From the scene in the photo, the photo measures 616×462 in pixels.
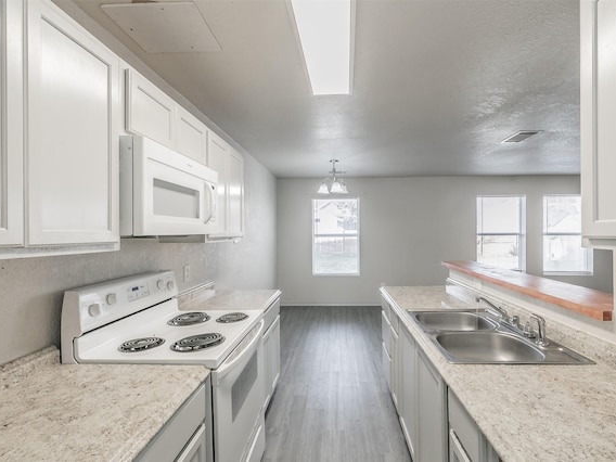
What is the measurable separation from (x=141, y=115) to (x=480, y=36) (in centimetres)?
172

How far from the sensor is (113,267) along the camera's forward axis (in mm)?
1789

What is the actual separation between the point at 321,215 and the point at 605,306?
508cm

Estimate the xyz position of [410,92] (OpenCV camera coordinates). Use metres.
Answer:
(0.75, -1.01, 2.35)

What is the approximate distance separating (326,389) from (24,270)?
242 centimetres

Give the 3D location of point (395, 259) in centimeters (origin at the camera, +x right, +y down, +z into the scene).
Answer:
(165, 54, 606)

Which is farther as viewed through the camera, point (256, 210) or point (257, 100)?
point (256, 210)

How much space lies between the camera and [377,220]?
6.08 m

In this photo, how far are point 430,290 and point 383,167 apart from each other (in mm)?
2623

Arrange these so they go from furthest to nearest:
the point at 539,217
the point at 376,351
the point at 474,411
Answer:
the point at 539,217 → the point at 376,351 → the point at 474,411

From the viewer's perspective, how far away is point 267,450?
2.13 meters

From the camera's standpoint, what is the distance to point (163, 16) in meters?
1.53

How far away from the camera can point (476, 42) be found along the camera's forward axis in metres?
1.73

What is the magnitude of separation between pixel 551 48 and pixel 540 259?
525cm

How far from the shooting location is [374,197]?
607 cm

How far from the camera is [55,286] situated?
4.63ft

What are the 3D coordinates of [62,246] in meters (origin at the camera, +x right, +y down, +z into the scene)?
(-0.76, 0.05, 1.04)

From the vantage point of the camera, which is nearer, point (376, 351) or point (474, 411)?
point (474, 411)

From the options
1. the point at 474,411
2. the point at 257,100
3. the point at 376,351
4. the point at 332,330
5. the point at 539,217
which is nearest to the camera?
the point at 474,411

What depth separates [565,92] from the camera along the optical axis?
2.35 m

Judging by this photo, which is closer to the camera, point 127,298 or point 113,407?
point 113,407

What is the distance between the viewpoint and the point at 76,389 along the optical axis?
114cm

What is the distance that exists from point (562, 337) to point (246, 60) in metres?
2.18
